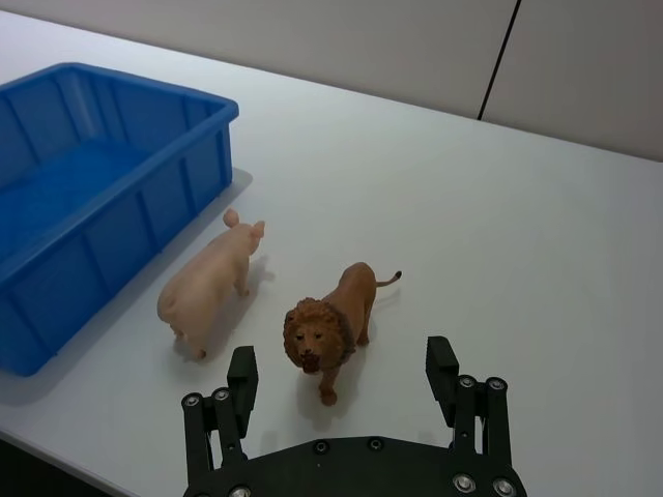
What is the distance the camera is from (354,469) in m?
0.103

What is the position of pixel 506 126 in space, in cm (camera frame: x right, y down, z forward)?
(21.9, -15.2, 50.3)

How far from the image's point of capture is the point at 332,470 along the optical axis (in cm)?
10.4

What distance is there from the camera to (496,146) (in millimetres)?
456

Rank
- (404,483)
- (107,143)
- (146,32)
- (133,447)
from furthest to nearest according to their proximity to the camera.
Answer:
(146,32), (107,143), (133,447), (404,483)

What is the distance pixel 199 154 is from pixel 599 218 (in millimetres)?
353

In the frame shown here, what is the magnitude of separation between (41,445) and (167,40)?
57.3 centimetres

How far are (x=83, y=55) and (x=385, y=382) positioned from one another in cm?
59.9

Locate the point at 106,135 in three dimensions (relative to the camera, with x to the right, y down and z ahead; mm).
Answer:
(-216, -111, 392)

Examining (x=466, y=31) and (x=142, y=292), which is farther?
(x=466, y=31)

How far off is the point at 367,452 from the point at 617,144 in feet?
1.694

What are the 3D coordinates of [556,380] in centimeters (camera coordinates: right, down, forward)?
(14.0, 8.1, 24.9)

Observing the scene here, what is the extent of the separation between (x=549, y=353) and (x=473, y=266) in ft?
0.269

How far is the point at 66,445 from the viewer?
201mm

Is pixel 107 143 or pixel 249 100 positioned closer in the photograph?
pixel 107 143

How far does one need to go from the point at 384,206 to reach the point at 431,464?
0.905 ft

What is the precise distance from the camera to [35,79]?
333mm

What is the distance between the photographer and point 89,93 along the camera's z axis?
368 millimetres

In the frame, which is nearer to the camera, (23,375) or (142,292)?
(23,375)

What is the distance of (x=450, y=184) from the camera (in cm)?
39.4

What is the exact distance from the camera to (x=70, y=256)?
0.219 m

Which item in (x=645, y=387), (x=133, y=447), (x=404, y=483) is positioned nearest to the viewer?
(x=404, y=483)

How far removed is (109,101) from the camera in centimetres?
36.6
